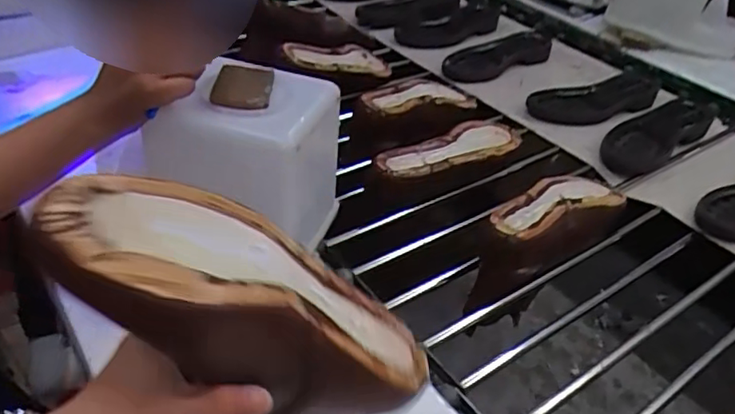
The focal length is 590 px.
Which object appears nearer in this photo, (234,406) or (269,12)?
(234,406)

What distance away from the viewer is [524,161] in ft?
2.98

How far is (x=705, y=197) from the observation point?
0.84m

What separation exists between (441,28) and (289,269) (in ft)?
3.83

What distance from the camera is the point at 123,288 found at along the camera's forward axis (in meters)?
0.25

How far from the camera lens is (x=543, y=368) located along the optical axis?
0.79 meters

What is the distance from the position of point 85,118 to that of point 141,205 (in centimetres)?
27.5

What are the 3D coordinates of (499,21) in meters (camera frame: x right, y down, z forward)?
(0.323, -0.454, 1.453)

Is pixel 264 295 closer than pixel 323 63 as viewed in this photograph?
Yes

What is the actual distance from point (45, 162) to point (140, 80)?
15.7cm

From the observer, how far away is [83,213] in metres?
0.26

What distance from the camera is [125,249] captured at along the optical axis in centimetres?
26.2

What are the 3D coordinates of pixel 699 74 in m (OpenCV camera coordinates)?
(0.679, -0.271, 1.215)

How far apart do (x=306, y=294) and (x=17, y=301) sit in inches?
40.20

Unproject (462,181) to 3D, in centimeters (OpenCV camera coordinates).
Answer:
(13.1, -3.5, 81.4)

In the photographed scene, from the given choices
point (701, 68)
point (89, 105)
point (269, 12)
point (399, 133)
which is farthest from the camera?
point (701, 68)

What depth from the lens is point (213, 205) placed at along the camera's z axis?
317 mm

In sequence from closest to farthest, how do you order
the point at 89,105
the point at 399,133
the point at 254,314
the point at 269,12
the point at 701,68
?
the point at 254,314, the point at 89,105, the point at 399,133, the point at 269,12, the point at 701,68

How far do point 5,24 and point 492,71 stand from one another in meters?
0.89

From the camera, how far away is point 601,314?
0.88 m

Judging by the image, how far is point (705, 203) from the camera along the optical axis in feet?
2.74

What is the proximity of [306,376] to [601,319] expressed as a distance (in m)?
0.67

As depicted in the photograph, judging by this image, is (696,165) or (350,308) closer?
(350,308)
